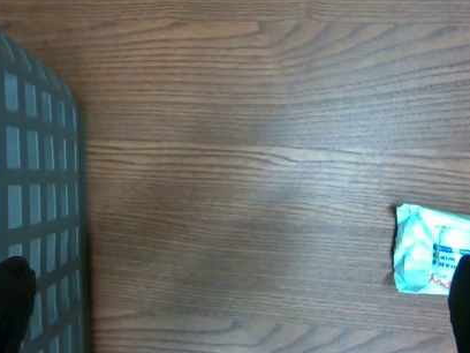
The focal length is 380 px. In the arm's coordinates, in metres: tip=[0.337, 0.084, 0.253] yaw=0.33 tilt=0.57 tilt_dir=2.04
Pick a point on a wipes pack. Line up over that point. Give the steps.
Wipes pack: pixel (440, 235)
Spot straight below the gripper: (254, 213)
Offset right in the image: about 0.158 m
Offset up in the image: about -0.015 m
Image right, in the arm's axes = (cos(yaw), sin(yaw)) = (cos(0.33), sin(0.33)) = (0.946, 0.324)
Image up, in the arm's axes = (-sin(yaw), cos(yaw)) = (-0.324, 0.946)
Move = offset right * image right + offset up * image up = 0.158 * (0.946, 0.324) + (-0.015) * (-0.324, 0.946) = (0.154, 0.037) m
New position = tip + move = (0.337, 0.084) + (0.154, 0.037) = (0.491, 0.121) m
Distance to move = sqrt(0.154^2 + 0.037^2) = 0.158 m
Lined up before the move (within 0.02 m)? 0.158 >= 0.02, so no
